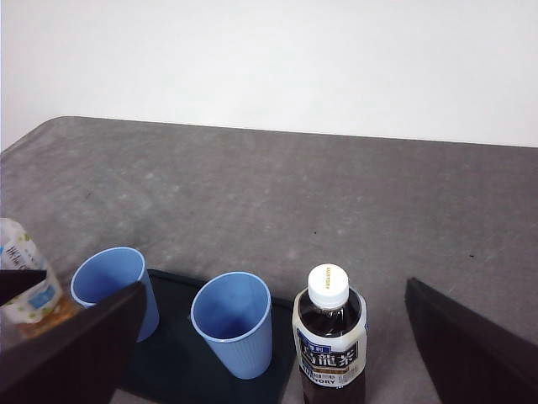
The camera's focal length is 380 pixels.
<question>How far is the dark bottle from where the fingertips are?
1) 0.414 m
2) 0.190 m</question>
<answer>2</answer>
<question>how far the tray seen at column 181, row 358 from gripper fingers
1) 0.396 m
2) 0.204 m
3) 0.105 m
4) 0.770 m</question>
<answer>1</answer>
<question>Along the approach vector, what's the offset from the TCP to the cups?
1) 0.097 m
2) 0.172 m
3) 0.306 m</question>
<answer>3</answer>
<question>is the cups on the gripper's right side
1) No
2) Yes</question>
<answer>1</answer>
